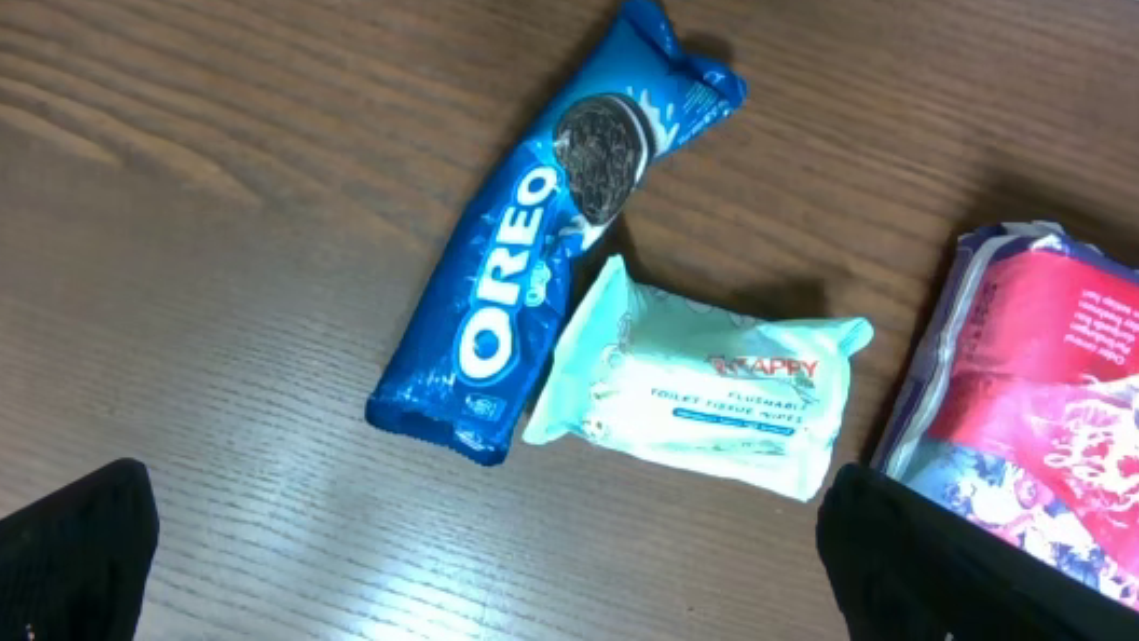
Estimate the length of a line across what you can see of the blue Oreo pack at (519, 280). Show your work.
True span ≈ 18.7 cm
Endpoints: (415, 437), (678, 44)
Span in the image = √((678 − 415)² + (437 − 44)²) = 473 px
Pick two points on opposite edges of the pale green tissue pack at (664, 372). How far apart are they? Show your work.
True span ≈ 11.2 cm
Endpoints: (558, 346), (843, 417)
Span in the image = √((843 − 558)² + (417 − 346)²) = 294 px
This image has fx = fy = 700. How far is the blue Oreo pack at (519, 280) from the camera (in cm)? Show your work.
Distance from the camera = focal length × true span ÷ span in the image = 700 × 18.7 ÷ 473 = 27.7 cm
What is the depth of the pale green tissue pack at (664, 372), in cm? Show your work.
Distance from the camera = focal length × true span ÷ span in the image = 700 × 11.2 ÷ 294 = 26.7 cm
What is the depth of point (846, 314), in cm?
29.8
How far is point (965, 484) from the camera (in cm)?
24.5
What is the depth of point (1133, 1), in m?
0.292
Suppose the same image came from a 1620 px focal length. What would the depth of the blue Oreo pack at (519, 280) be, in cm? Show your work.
Distance from the camera = focal length × true span ÷ span in the image = 1620 × 18.7 ÷ 473 = 64.0 cm
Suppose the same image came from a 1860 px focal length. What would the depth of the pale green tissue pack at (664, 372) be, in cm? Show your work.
Distance from the camera = focal length × true span ÷ span in the image = 1860 × 11.2 ÷ 294 = 70.9 cm
